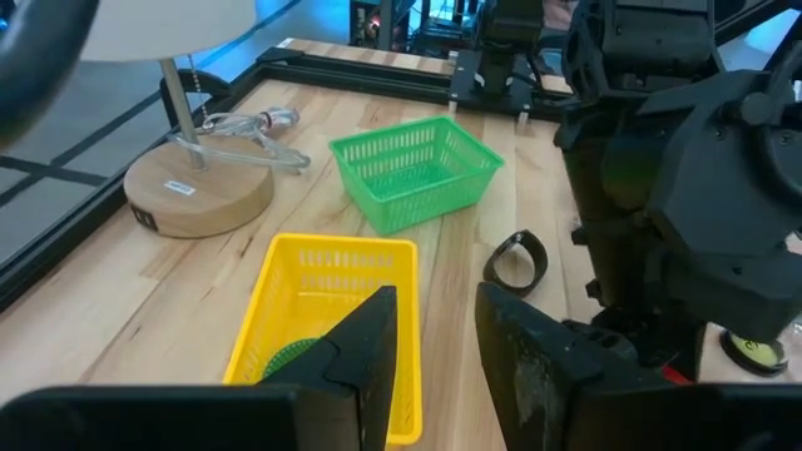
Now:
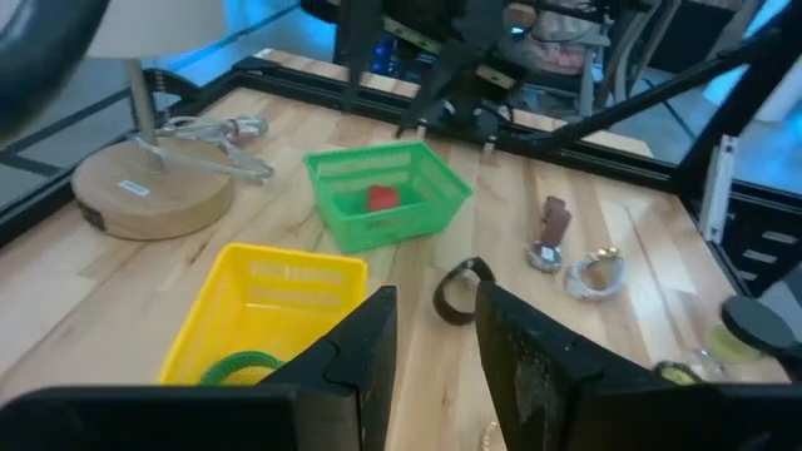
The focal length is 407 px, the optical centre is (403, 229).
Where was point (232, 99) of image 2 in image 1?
[261, 92]
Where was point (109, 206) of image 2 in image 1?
[159, 207]
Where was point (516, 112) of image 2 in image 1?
[548, 77]
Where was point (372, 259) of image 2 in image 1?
[419, 240]
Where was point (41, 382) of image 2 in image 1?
[121, 377]
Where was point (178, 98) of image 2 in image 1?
[209, 96]
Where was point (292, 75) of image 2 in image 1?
[316, 62]
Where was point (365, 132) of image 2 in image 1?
[396, 113]
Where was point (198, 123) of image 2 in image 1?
[232, 118]
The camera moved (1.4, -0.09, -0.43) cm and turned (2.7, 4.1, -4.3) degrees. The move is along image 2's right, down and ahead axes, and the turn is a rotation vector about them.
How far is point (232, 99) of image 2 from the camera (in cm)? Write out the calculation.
Match in image 1: (261, 92)
Lens distortion: small
Without the rotation = (261, 92) rotated by (-2.7, -4.1, 4.3) degrees = (240, 98)
Disparity in x = 240 − 232 = 8 px, too small to triangulate
Depth by eye ≈ 61.6 cm
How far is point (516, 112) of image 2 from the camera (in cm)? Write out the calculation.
Match in image 1: (548, 77)
Lens distortion: small
Without the rotation = (548, 77) rotated by (-2.7, -4.1, 4.3) degrees = (524, 111)
Disparity in x = 524 − 516 = 8 px, too small to triangulate
Depth by eye ≈ 76.1 cm
